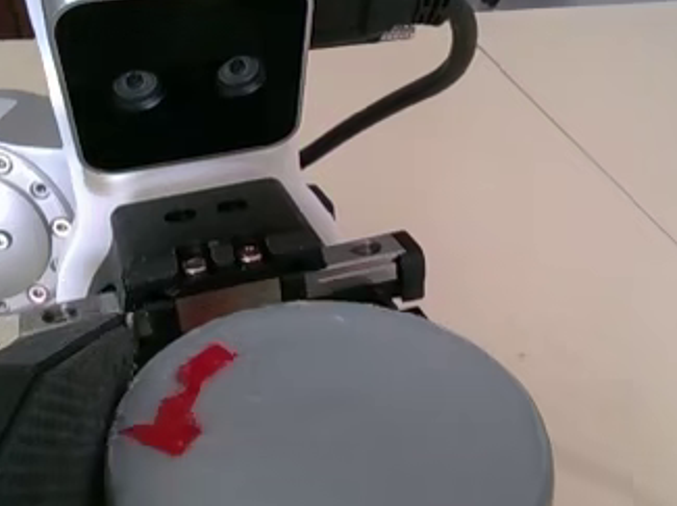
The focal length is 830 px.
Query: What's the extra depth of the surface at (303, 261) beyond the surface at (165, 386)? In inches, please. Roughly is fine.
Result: 2 inches
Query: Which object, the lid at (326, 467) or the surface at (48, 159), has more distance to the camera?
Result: the surface at (48, 159)
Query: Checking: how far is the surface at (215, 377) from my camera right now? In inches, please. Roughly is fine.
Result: 4 inches
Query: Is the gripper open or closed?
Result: It looks at least partly open, with the round grey object beside its black finger, though only part of the gripper is visible.
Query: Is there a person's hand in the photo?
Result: No, none is visible.
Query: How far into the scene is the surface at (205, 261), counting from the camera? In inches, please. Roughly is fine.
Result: 6 inches
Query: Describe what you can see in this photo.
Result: A round grey object with an irregular red mark on it sits at the bottom, next to black and metal gripper parts. Above it is a silver-framed black panel with two round lenses and a thick black cable beside it. The background is a plain beige surface with a thin dark line running across it.
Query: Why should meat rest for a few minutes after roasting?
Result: Resting helps the meat hold on to its juices when it is cut.
